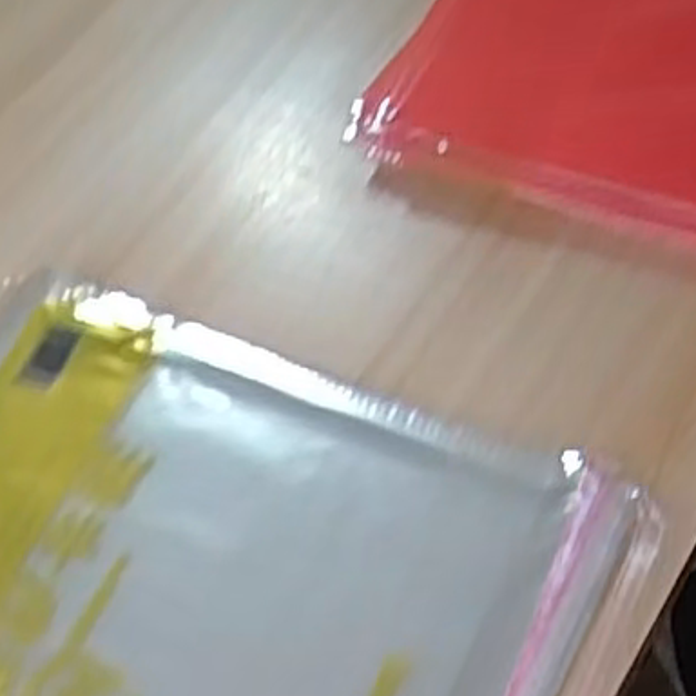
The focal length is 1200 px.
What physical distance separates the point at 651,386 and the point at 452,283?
12.1 cm

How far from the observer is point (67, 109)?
76.3cm

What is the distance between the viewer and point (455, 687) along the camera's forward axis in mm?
506

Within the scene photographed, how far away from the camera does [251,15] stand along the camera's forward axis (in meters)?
0.780

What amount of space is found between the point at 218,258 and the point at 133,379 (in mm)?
82

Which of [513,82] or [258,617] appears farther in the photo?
[513,82]

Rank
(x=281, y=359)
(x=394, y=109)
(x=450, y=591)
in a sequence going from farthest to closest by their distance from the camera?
(x=394, y=109), (x=281, y=359), (x=450, y=591)

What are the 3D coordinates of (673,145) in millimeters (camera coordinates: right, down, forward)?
(171, -106, 628)

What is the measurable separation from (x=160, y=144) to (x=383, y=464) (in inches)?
10.38

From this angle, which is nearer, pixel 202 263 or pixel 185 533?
pixel 185 533

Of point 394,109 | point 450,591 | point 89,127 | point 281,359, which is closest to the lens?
point 450,591

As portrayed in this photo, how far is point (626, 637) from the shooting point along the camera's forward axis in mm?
502

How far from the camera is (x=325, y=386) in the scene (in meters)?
0.601

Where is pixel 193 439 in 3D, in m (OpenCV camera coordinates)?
(-0.076, 0.045, 0.591)

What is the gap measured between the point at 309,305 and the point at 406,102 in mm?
129

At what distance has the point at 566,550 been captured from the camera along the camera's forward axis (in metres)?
0.531

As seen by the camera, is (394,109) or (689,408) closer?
(689,408)

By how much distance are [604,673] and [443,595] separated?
0.080 metres

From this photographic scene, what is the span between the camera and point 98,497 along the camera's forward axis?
1.901 ft

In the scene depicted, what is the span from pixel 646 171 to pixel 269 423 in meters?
0.236

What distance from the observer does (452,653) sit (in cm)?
51.2

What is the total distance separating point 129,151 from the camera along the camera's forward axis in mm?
721

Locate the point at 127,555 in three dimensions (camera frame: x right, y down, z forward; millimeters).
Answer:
(-103, 98, 565)
